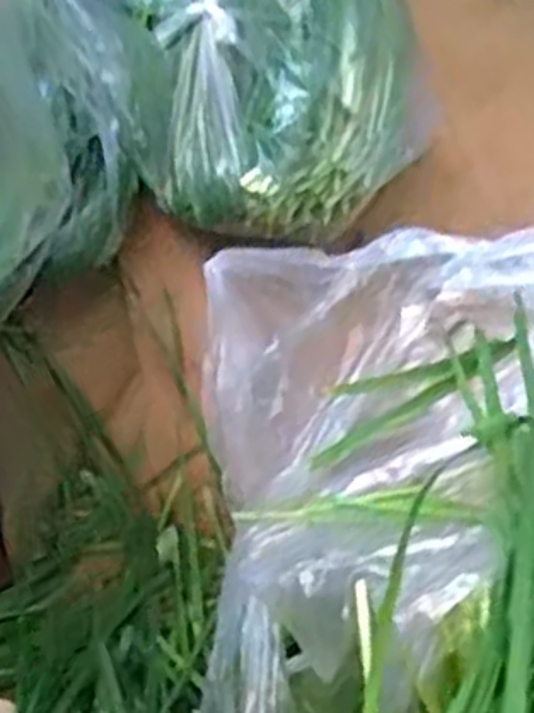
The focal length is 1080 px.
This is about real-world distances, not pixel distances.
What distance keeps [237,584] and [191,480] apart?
27.1 centimetres

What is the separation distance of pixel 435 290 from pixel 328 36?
0.312m

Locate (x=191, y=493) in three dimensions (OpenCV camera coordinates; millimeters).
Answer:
(-57, 103, 811)

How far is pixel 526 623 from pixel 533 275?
20.8 centimetres

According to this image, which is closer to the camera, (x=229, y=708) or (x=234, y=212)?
(x=229, y=708)

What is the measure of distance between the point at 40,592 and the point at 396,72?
51.2 centimetres

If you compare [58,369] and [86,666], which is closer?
[86,666]

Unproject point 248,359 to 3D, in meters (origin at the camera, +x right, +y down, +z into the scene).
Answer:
(-0.013, 0.002, 0.699)

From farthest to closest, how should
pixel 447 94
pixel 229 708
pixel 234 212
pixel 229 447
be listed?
1. pixel 447 94
2. pixel 234 212
3. pixel 229 447
4. pixel 229 708

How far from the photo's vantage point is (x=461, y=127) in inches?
39.26

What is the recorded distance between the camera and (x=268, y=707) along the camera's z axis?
1.927 ft

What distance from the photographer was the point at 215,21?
89.2 cm

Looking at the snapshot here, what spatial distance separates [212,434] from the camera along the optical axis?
698mm

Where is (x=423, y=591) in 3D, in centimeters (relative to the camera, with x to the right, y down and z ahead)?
(6.8, 10.3, 49.0)

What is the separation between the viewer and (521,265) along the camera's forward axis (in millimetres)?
583

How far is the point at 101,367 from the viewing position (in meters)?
0.889

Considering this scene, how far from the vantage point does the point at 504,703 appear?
41.4 centimetres

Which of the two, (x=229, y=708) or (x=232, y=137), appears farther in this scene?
(x=232, y=137)

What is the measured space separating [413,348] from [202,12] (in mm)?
445

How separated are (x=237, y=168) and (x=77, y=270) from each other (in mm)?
159

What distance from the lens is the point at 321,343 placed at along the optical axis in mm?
668

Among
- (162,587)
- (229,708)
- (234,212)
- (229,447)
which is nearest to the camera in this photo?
(229,708)

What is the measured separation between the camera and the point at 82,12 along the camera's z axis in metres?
0.860
